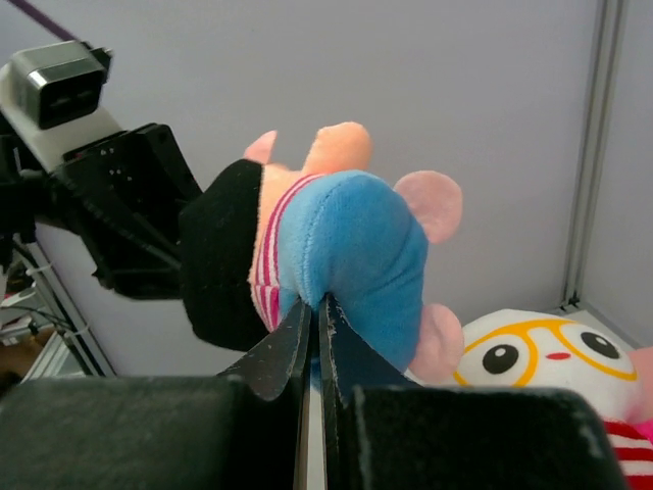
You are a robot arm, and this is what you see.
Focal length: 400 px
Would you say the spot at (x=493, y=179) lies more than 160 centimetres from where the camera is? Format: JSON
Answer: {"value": false}
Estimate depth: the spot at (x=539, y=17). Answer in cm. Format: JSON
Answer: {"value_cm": 64.4}
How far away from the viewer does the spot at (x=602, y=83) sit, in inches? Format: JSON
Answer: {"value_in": 27.3}
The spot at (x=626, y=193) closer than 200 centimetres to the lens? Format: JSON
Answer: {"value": true}
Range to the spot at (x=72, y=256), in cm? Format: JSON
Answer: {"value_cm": 68.2}
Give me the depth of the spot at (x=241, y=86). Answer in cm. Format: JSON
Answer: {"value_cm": 60.9}
